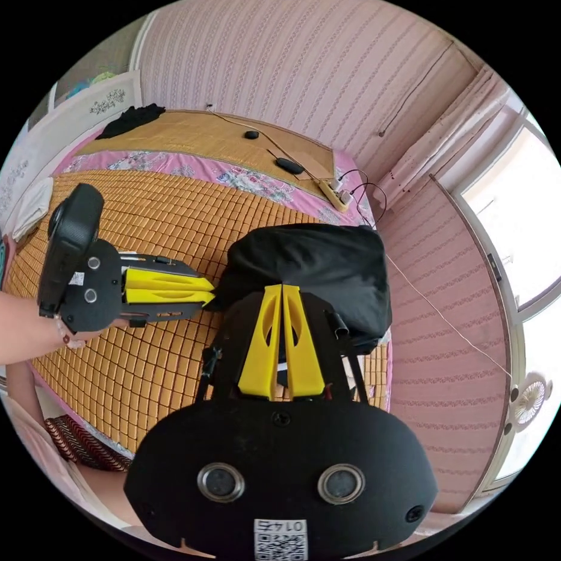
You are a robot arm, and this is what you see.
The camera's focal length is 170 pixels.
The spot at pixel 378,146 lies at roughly 45.4 inches from the camera.
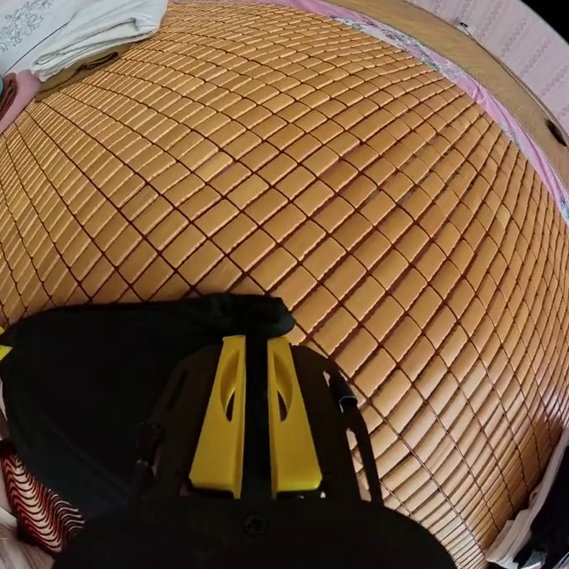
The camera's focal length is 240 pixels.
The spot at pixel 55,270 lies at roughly 8.1 inches from the camera.
